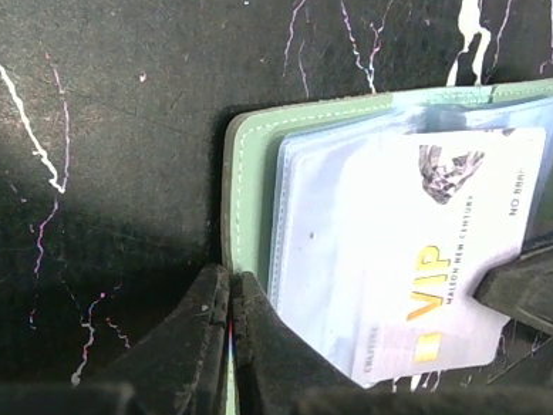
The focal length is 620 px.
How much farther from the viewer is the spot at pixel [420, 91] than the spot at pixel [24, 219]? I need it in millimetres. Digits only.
59
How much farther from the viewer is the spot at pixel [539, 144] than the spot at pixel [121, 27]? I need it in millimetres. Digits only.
77
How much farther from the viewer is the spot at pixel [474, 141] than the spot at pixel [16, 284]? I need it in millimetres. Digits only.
63
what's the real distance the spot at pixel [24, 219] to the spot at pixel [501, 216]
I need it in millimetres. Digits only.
141
